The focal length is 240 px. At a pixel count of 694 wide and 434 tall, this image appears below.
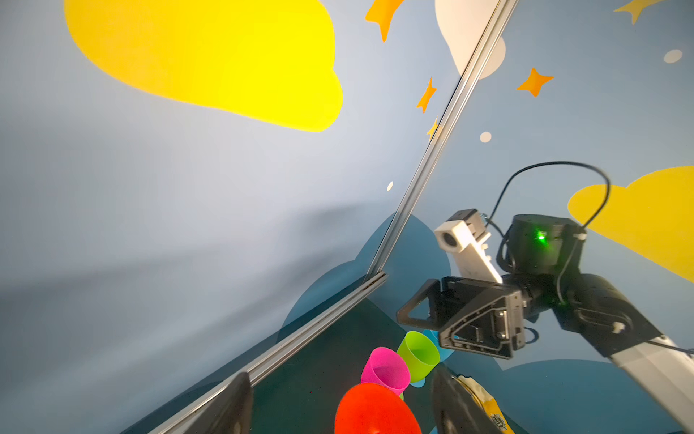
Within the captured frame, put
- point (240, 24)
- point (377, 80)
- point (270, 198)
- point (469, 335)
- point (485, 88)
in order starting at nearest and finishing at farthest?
point (240, 24), point (469, 335), point (270, 198), point (377, 80), point (485, 88)

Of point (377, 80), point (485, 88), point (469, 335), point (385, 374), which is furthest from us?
point (485, 88)

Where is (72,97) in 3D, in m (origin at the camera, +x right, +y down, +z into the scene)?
(-0.156, -0.076, 0.141)

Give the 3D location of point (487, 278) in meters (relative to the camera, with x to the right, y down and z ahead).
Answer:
(0.167, 0.046, 0.281)

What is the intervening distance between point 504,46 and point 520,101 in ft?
0.401

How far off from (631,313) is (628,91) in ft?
1.574

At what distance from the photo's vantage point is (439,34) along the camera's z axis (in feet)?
1.351

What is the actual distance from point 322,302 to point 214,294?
387 mm

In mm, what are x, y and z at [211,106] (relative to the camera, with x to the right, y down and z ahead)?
(-109, -100, 201)

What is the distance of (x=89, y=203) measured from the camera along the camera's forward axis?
173mm

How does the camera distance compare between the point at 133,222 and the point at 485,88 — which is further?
the point at 485,88

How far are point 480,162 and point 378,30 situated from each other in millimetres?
471

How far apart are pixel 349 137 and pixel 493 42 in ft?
1.554

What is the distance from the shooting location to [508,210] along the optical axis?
0.629 meters

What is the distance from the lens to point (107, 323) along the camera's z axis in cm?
23.0

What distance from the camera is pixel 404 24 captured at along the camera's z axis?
330mm

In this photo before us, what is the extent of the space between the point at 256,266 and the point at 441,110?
567 mm

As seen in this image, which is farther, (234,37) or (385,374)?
(385,374)

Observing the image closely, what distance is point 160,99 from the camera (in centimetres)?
17.3

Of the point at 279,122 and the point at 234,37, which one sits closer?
the point at 234,37

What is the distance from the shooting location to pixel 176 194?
0.216 m

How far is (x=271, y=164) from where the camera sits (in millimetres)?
282

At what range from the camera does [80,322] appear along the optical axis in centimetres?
21.0
